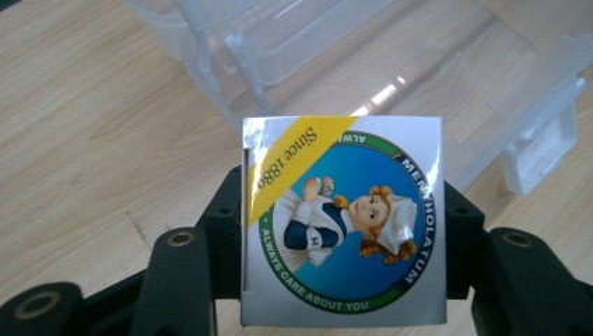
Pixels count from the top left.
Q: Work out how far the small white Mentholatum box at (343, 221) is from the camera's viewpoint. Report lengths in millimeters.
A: 71 mm
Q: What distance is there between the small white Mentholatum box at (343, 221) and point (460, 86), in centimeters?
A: 29.1 cm
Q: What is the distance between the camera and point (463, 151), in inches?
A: 11.0 in
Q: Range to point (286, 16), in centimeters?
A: 31.8 cm
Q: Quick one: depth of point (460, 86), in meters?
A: 0.300 m
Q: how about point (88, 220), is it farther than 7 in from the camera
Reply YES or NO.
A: YES
